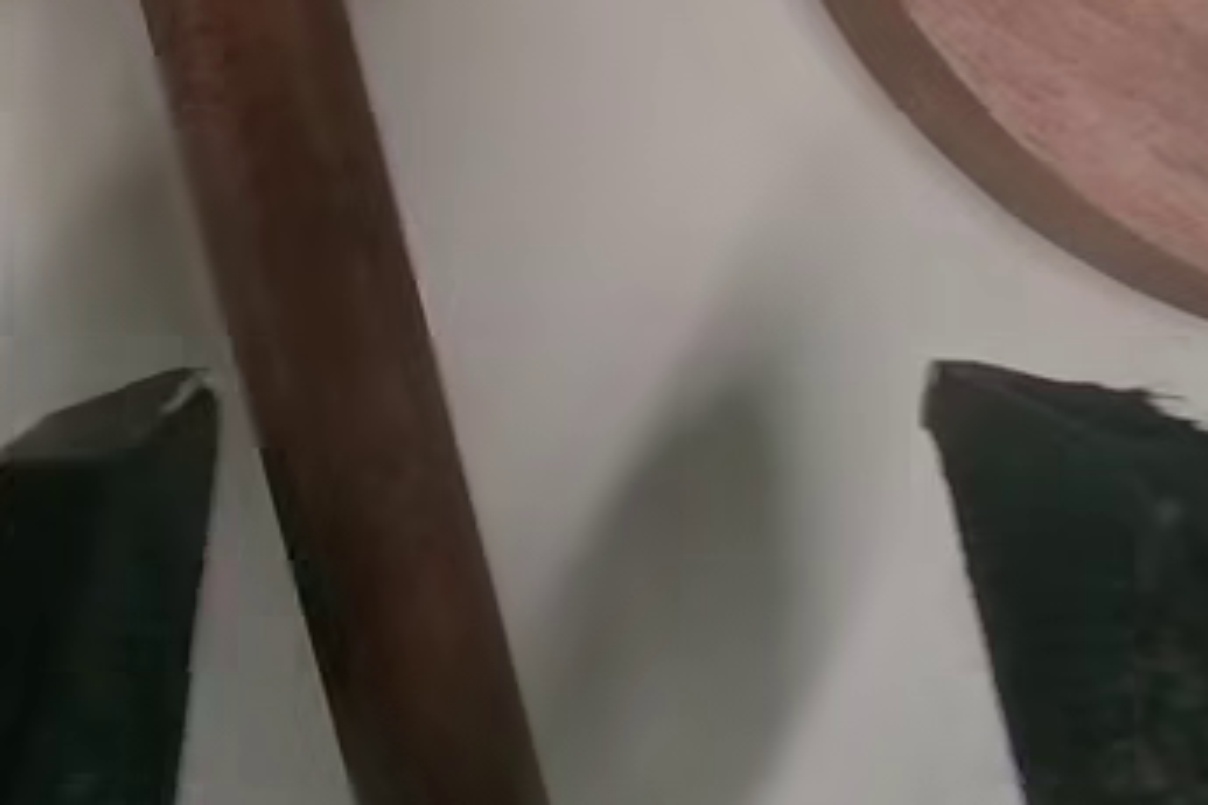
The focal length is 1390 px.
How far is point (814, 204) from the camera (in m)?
0.133
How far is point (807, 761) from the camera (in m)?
0.126
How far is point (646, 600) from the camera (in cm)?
12.6
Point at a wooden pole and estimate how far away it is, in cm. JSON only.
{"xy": [344, 495], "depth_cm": 8.3}
